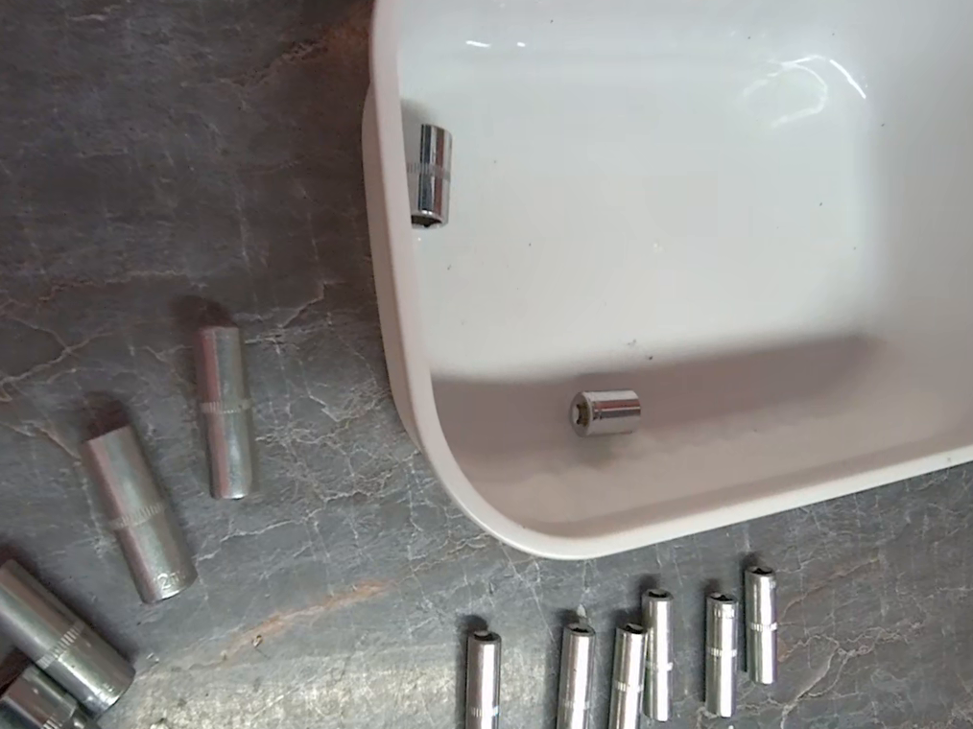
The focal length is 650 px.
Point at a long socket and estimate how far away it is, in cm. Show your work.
Location: (720, 605)
Opposite edges: (722, 593), (722, 717)
Apparent span = 717 − 593 = 124 px
Real span ≈ 4.9 cm
Distance = focal length × real span ÷ apparent span = 650 × 4.9 ÷ 124 = 25.7 cm
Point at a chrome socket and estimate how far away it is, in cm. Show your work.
Location: (144, 526)
Opposite edges: (104, 434), (174, 594)
Apparent span = √((174 − 104)² + (594 − 434)²) = 175 px
Real span ≈ 4.7 cm
Distance = focal length × real span ÷ apparent span = 650 × 4.7 ÷ 175 = 17.5 cm
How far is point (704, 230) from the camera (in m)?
0.251
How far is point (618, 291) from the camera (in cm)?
24.1
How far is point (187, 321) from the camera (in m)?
0.197
